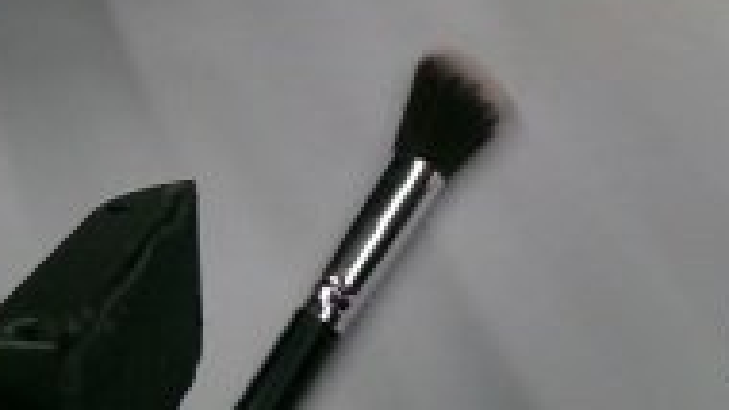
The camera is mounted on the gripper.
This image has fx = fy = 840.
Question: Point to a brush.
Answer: (385, 231)

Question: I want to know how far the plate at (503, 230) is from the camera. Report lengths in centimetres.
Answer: I can't answer that: there isn't a plate in the photo.

